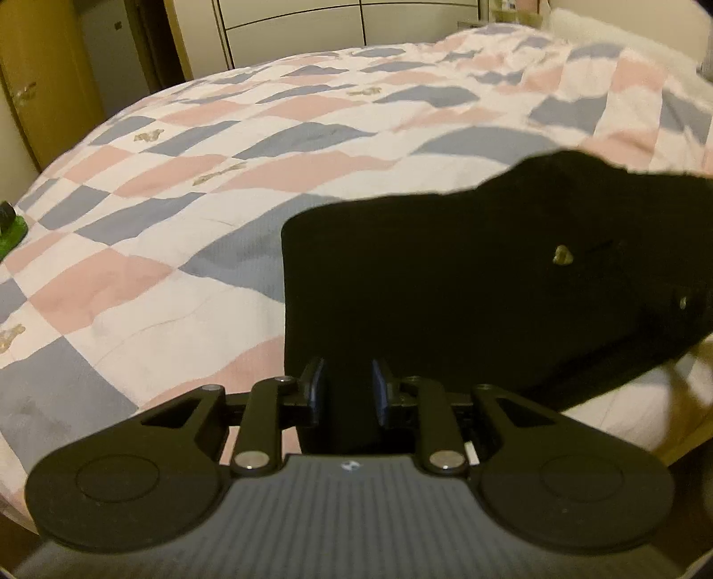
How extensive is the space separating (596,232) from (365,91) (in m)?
0.551

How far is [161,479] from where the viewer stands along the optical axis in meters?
0.048

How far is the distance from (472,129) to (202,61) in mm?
2132

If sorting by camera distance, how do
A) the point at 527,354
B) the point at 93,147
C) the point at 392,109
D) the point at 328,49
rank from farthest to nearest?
the point at 328,49 > the point at 93,147 > the point at 392,109 > the point at 527,354

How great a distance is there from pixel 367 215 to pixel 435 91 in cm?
48.0

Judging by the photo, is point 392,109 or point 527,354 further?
point 392,109

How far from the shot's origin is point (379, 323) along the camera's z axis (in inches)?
7.01

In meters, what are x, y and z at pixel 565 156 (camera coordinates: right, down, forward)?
(0.202, -0.121, 0.248)

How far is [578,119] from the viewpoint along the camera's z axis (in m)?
0.433

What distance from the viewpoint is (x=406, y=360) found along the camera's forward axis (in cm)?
16.1

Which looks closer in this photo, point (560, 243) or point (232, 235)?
point (560, 243)

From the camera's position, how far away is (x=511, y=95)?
52.1 cm

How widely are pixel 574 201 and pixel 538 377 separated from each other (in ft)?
0.536

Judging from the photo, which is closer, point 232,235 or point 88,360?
point 88,360

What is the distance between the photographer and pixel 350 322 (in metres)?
0.180

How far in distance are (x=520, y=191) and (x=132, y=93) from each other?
387.7cm

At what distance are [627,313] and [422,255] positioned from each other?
0.152 meters

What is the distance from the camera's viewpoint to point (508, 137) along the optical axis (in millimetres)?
363

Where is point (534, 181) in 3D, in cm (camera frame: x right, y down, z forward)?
(15.8, -8.9, 24.6)

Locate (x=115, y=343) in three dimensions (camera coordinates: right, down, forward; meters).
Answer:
(-0.184, 0.046, 0.207)

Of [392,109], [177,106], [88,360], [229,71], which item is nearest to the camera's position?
[88,360]

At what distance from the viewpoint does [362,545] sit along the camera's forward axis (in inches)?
1.52

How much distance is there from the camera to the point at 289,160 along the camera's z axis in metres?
0.381
